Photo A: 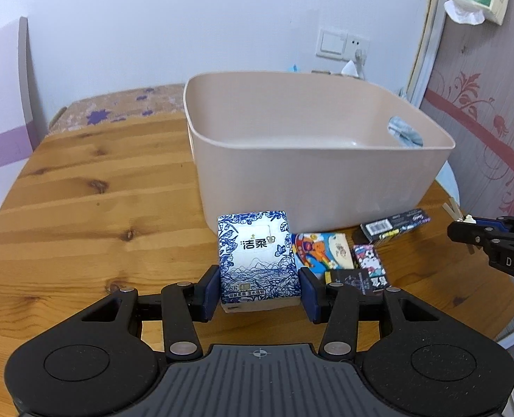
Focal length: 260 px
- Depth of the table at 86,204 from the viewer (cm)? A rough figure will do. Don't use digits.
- Twenty-eight centimetres.
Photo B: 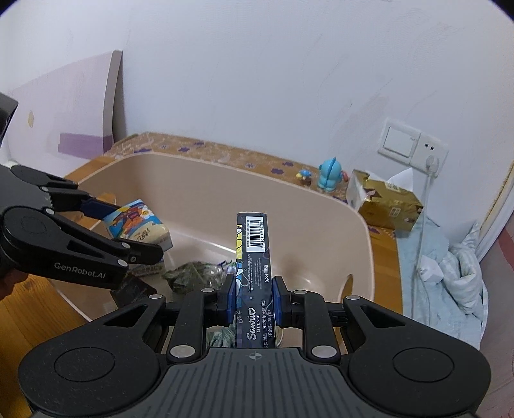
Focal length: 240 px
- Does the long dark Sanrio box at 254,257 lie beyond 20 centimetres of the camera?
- Nope.
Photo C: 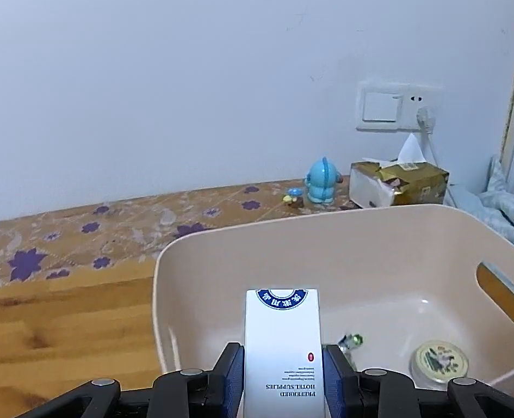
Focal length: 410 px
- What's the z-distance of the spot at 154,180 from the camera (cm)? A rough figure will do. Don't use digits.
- Sixty-seven centimetres.
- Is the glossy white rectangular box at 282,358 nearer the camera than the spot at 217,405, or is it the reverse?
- The spot at 217,405.
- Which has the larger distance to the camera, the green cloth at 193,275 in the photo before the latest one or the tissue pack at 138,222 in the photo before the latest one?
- The green cloth.
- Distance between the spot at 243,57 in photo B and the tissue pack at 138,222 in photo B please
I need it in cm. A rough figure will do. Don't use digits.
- Forty-nine centimetres.
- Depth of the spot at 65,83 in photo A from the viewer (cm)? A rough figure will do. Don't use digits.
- Fifty centimetres.
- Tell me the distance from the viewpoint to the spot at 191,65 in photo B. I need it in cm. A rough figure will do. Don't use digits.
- Fifty-two centimetres.
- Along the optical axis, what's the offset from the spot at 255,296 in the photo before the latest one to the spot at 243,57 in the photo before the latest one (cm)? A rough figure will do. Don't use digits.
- Thirty-five centimetres.
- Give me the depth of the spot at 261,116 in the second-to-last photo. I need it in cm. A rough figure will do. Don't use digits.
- Fifty-five centimetres.
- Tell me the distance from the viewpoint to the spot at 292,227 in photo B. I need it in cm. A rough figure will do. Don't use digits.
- Twenty-seven centimetres.
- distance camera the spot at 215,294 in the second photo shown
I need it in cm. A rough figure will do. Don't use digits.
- Ten centimetres.
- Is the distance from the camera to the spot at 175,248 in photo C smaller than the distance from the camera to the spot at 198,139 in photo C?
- Yep.
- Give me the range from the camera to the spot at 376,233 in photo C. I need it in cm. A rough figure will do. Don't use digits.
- Thirty-eight centimetres.
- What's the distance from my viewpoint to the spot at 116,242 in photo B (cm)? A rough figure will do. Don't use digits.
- Fifteen centimetres.
